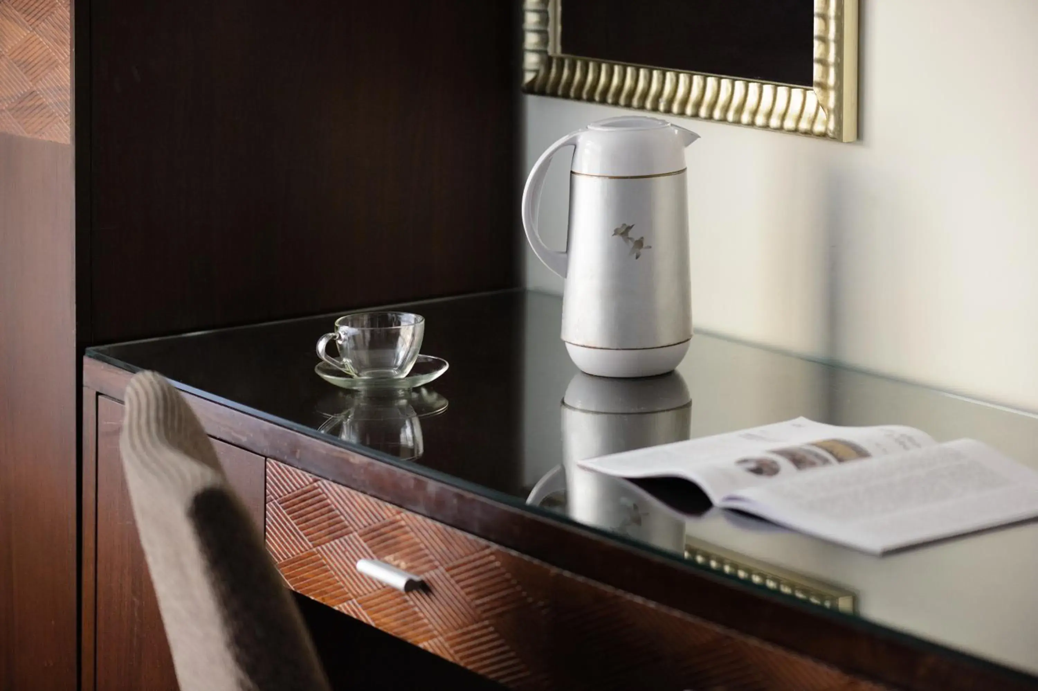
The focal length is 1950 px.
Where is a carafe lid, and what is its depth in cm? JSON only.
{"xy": [631, 147], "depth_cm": 200.5}
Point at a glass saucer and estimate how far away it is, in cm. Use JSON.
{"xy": [409, 382], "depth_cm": 203.8}
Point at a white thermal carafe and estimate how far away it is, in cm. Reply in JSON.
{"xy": [622, 245], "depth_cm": 202.1}
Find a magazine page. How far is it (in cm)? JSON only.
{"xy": [759, 455], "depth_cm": 175.8}
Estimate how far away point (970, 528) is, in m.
1.634
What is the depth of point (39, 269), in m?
2.197
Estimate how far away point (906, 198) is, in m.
2.091
